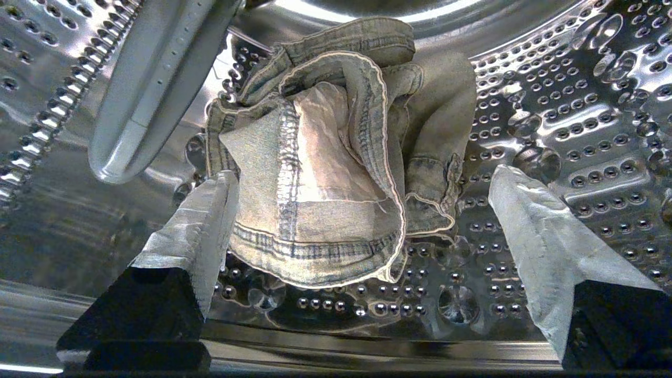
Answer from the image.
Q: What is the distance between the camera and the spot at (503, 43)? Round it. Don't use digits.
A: thirty-five centimetres
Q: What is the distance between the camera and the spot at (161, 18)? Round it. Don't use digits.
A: twenty-nine centimetres
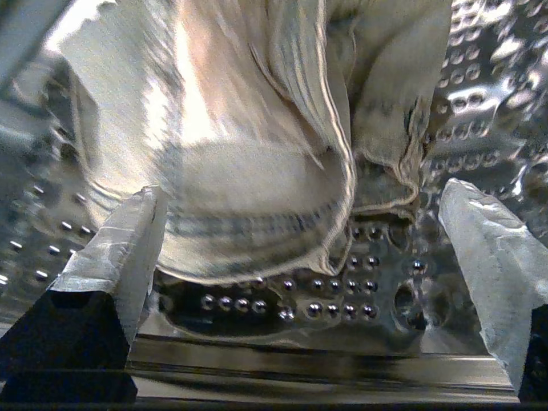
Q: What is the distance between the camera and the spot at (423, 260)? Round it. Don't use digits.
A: twenty-three centimetres
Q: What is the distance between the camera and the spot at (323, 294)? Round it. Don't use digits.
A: twenty-three centimetres
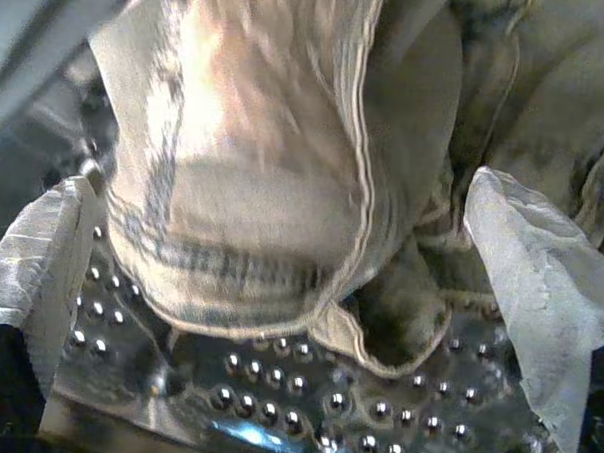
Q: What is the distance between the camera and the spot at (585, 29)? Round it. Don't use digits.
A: twenty-three centimetres
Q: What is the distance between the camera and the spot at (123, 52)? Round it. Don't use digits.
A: sixteen centimetres
